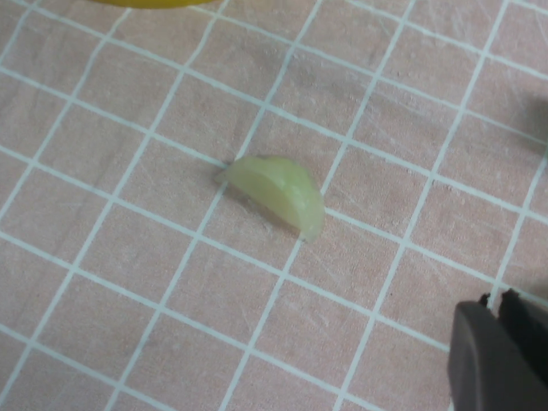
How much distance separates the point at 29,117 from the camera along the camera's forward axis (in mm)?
293

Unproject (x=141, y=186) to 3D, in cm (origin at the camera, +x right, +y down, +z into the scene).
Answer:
(-7.1, -1.0, 27.8)

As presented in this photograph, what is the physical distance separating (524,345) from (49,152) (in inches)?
10.35

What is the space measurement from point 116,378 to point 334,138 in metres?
0.165

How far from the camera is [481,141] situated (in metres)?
0.278

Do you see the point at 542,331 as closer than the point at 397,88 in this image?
Yes

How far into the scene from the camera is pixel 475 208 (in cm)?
26.7

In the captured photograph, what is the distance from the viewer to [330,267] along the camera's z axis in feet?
0.858

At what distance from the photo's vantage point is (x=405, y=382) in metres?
0.244

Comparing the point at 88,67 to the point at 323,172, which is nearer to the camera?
the point at 323,172

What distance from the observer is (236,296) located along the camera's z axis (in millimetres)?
260

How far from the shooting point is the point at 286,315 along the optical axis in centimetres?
25.6

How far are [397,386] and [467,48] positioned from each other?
190mm

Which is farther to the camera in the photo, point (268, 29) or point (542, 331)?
point (268, 29)

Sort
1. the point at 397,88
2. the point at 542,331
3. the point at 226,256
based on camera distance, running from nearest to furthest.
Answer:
1. the point at 542,331
2. the point at 226,256
3. the point at 397,88

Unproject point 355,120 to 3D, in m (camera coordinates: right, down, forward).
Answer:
(0.045, -0.047, 0.284)

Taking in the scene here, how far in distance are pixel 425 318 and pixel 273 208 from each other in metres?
0.092

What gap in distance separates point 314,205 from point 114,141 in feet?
0.381

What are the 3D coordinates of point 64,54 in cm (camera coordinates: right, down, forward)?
(-12.0, -8.6, 30.3)

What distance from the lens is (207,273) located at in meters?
0.263

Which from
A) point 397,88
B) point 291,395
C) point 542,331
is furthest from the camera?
point 397,88

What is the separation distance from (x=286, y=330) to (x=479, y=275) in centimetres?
10.0

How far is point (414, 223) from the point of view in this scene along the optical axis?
0.873ft
